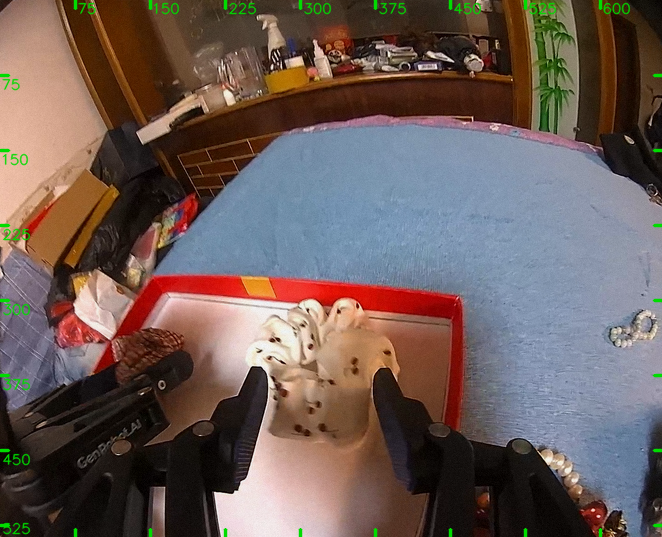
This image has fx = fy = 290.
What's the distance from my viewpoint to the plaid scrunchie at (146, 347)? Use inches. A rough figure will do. 7 in
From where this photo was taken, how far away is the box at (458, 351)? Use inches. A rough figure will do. 6 in
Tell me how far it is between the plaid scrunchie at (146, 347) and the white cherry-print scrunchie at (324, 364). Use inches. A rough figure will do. 5 in
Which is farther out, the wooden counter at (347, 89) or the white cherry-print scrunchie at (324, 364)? The wooden counter
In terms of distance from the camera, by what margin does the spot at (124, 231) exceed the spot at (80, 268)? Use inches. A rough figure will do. 4 in
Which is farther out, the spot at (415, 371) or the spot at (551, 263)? The spot at (551, 263)
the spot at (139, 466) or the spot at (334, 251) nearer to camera The spot at (139, 466)
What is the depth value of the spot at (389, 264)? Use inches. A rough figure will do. 9 in
